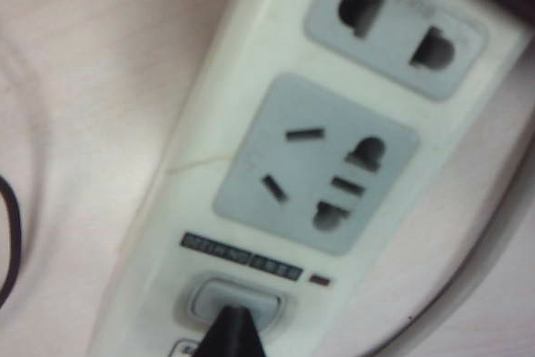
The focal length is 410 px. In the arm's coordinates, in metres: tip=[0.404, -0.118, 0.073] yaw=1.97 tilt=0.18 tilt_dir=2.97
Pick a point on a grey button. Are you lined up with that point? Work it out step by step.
Grey button: pixel (218, 294)
Where the gripper would land: (235, 301)
Error right in the image ≈ -0.004 m
Error up in the image ≈ 0.003 m
Image right, in the arm's axes = (cos(yaw), sin(yaw)) = (cos(1.97), sin(1.97)) = (-0.389, 0.921)
Image up, in the arm's axes = (-sin(yaw), cos(yaw)) = (-0.921, -0.389)
Move = error right * image right + error up * image up = -0.004 * (-0.389, 0.921) + 0.003 * (-0.921, -0.389) = (-0.001, -0.005) m
Target = tip + move = (0.404, -0.118) + (-0.001, -0.005) = (0.403, -0.123) m
Distance to move = sqrt((-0.001)^2 + (-0.005)^2) = 0.005 m
Lined up (within 0.02 m)? 0.005 < 0.02, so yes
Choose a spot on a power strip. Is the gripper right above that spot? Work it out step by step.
Power strip: pixel (354, 62)
Where the gripper would land: (235, 301)
Error right in the image ≈ 0.023 m
Error up in the image ≈ 0.058 m
Image right, in the arm's axes = (cos(yaw), sin(yaw)) = (cos(1.97), sin(1.97)) = (-0.389, 0.921)
Image up, in the arm's axes = (-sin(yaw), cos(yaw)) = (-0.921, -0.389)
Move = error right * image right + error up * image up = 0.023 * (-0.389, 0.921) + 0.058 * (-0.921, -0.389) = (-0.062, -0.001) m
Target = tip + move = (0.404, -0.118) + (-0.062, -0.001) = (0.342, -0.119) m
Distance to move = sqrt((-0.062)^2 + (-0.001)^2) = 0.062 m
Lined up (within 0.02 m)? 0.062 >= 0.02, so no
